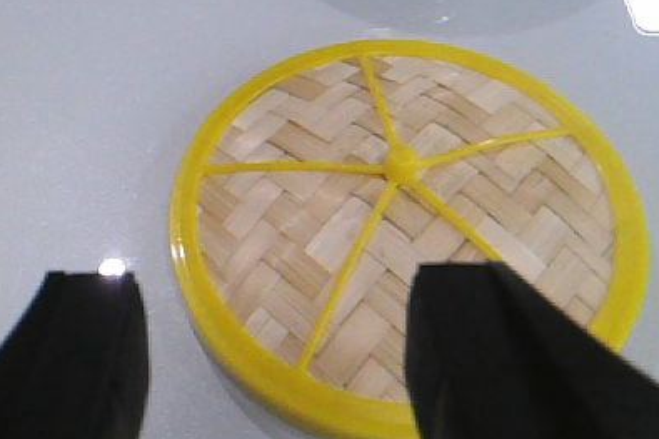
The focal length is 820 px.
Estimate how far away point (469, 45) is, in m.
0.480
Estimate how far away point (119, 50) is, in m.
0.495
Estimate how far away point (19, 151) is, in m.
0.448
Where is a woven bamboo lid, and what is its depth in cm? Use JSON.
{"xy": [367, 161], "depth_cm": 38.1}
